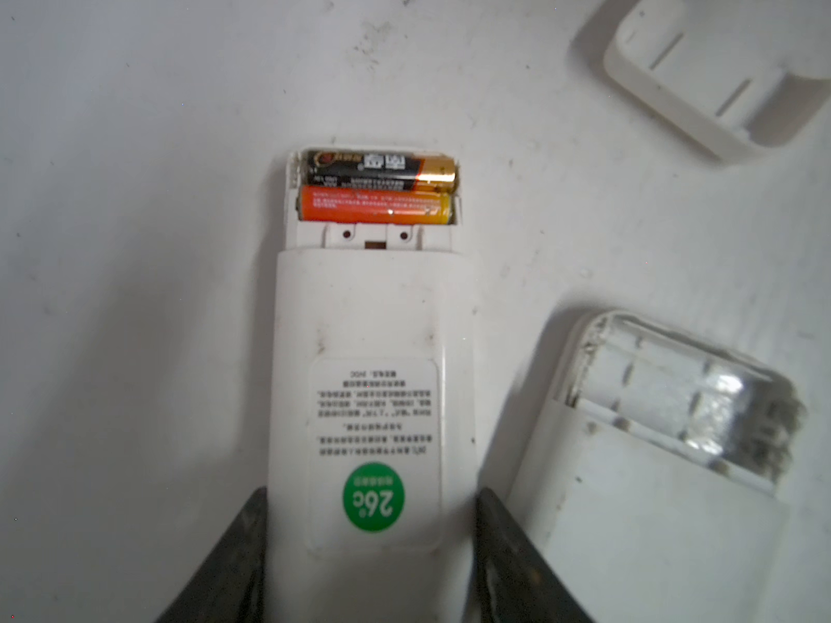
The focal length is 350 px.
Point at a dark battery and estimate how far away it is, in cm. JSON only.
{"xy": [337, 170], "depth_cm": 10.0}
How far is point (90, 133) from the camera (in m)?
0.134
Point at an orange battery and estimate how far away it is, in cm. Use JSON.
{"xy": [326, 204], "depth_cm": 9.8}
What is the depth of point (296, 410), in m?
0.085
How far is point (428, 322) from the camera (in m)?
0.090
